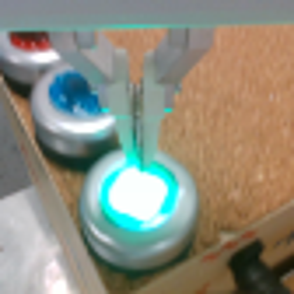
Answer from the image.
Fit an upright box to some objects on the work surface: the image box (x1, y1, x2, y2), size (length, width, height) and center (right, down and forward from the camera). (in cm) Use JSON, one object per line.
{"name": "blue silver button light", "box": [80, 150, 200, 270], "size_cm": [6.4, 6.2, 3.9], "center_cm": [-0.4, 3.8, 21.3]}

